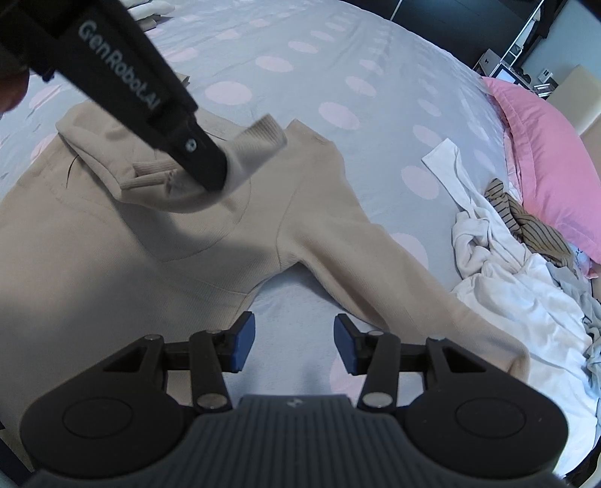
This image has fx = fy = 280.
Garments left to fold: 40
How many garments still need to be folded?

There are 40 garments left to fold.

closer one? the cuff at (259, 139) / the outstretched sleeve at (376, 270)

the cuff

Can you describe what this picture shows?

A black gripper holds part of a beige long-sleeved top laid on a pale bed with pink dots, with a pink pillow and a pile of clothes off to the right.

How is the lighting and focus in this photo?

The scene is evenly lit and mostly in focus, with soft shadows falling on the fabric.

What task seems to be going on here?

Folding a garment

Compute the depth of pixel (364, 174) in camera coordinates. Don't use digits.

thirty-seven centimetres

